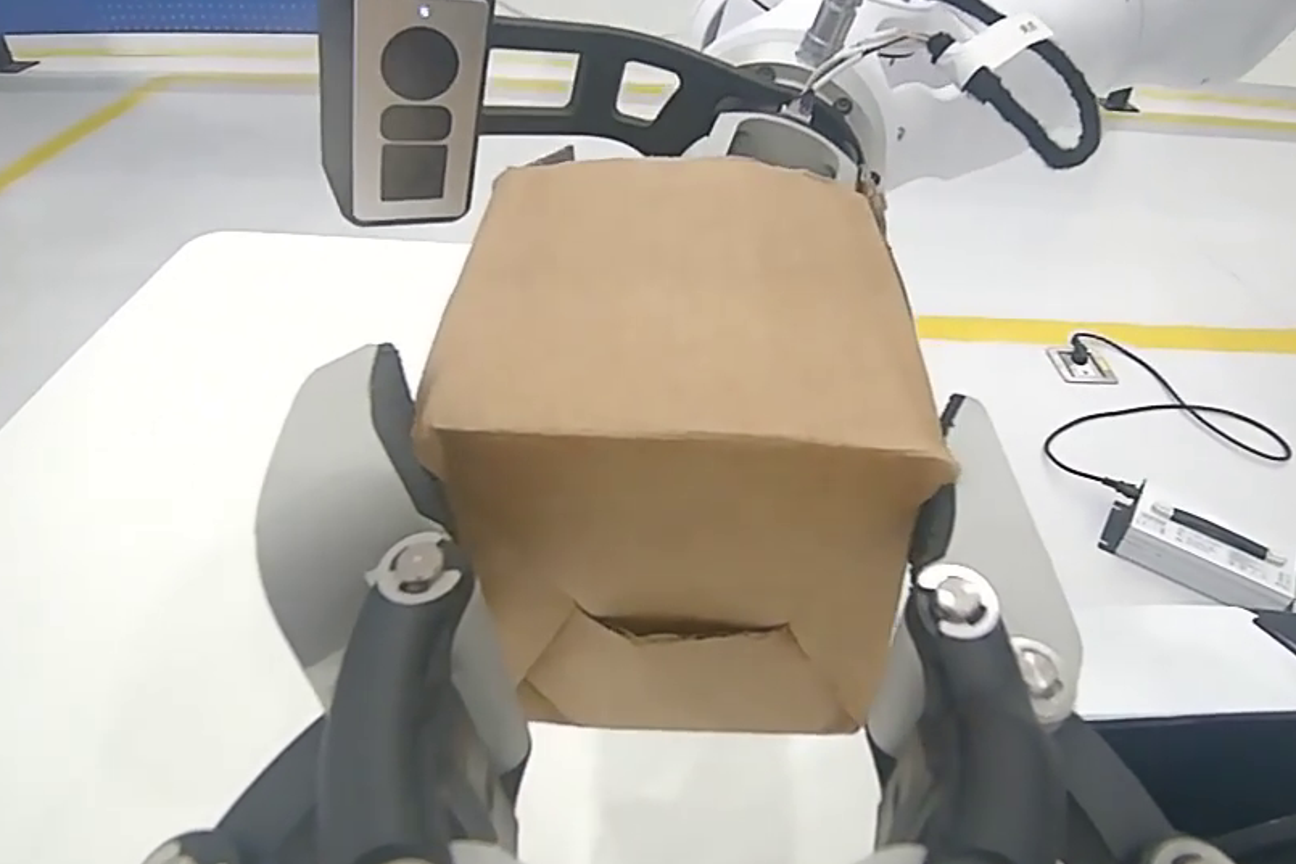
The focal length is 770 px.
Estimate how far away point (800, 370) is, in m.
0.11
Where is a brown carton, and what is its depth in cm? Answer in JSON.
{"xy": [678, 428], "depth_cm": 9.7}
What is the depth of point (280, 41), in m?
2.90
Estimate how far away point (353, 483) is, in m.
0.09
